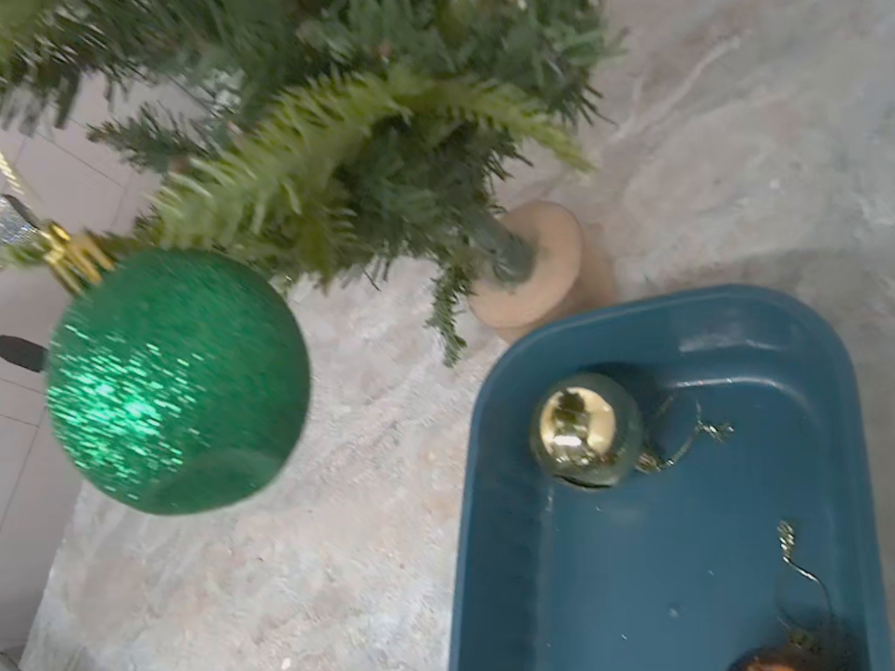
gripper opening for the glittery green bauble = 5.3 cm.
camera depth of the glittery green bauble = 12.4 cm.
